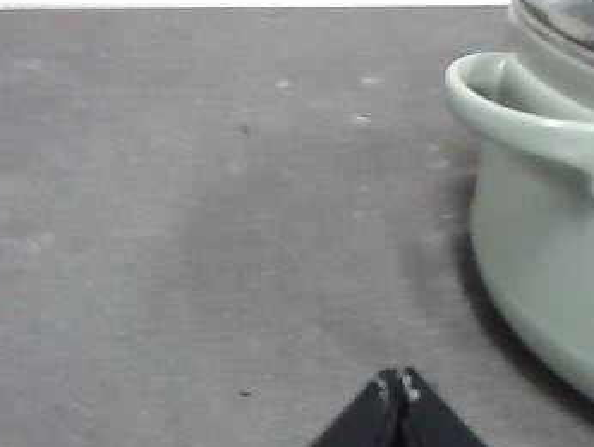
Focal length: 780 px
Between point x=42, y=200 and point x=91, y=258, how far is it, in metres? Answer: 0.070 m
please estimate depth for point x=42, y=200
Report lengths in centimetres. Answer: 43.9 cm
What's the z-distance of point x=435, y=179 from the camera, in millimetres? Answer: 451 mm
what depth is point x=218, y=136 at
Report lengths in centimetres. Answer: 50.9 cm
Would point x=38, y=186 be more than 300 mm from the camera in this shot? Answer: yes
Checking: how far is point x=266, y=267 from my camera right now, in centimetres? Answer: 37.8 cm
